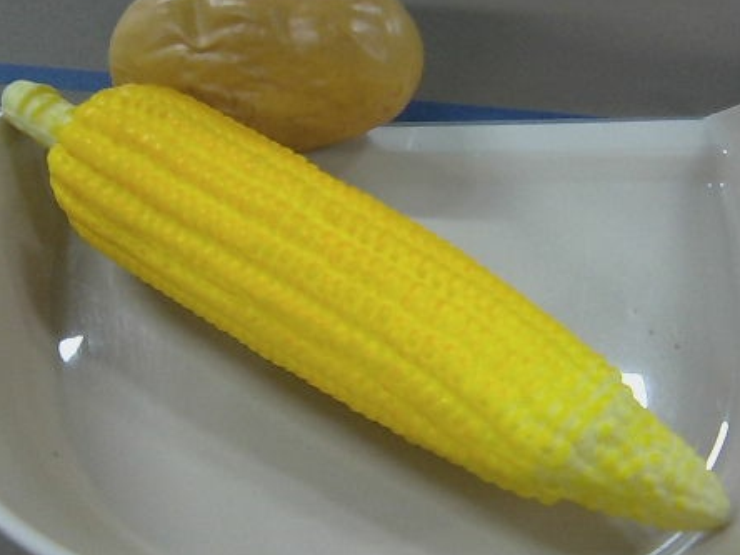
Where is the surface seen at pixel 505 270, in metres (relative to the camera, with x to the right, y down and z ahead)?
(0.041, -0.002, 0.233)

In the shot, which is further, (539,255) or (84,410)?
(539,255)

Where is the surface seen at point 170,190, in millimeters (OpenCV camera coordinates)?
(-50, -22, 193)

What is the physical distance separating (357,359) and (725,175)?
0.484 feet

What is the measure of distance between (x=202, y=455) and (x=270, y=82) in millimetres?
103

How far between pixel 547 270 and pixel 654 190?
0.159ft

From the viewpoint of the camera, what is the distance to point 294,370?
0.625ft

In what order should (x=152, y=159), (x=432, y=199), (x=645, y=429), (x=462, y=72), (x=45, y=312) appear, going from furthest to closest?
1. (x=462, y=72)
2. (x=432, y=199)
3. (x=45, y=312)
4. (x=152, y=159)
5. (x=645, y=429)

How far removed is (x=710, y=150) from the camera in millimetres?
253

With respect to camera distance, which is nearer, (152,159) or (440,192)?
(152,159)

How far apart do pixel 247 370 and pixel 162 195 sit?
0.054 meters

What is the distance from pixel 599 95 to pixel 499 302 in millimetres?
127

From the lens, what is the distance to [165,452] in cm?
20.3

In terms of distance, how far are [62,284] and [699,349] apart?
184mm

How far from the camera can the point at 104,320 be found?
223 mm

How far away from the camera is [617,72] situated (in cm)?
27.8

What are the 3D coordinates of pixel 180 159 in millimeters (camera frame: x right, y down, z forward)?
(-48, -30, 195)

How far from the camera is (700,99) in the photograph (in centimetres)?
27.2

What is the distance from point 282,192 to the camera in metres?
0.190

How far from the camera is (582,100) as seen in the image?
271 millimetres

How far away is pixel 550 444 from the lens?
0.537 ft

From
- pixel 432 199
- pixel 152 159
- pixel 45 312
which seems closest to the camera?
pixel 152 159

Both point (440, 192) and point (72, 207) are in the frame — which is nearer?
point (72, 207)
